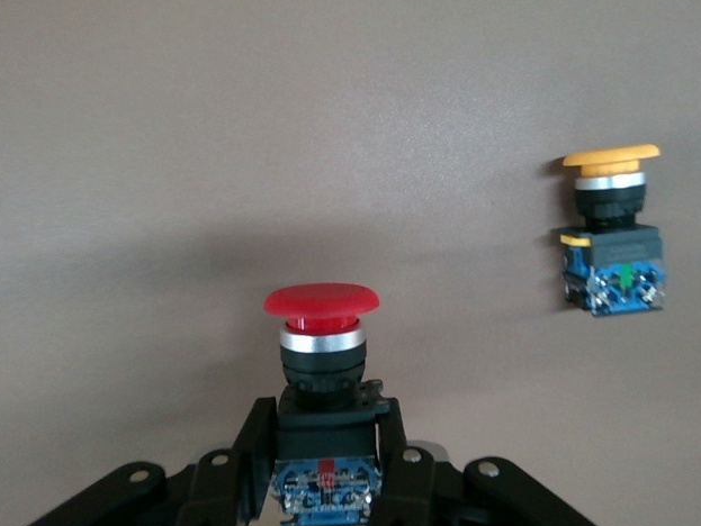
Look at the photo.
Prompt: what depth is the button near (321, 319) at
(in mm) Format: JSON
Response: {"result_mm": 141}

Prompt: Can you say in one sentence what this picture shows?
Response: It shows a black gripper holding a red-capped push button, with a yellow-orange-capped one nearby on a plain grey surface.

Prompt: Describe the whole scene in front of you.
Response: My black gripper fingers are closed around a push button with a red mushroom-shaped cap and a blue, see-through lower part. Another push button with a yellow-orange cap lies off to the right. Both are seen against a plain grey surface with soft shadows.

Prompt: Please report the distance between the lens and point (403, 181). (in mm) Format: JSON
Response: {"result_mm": 218}

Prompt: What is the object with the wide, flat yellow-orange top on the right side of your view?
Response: It is a mushroom-head push button switch.

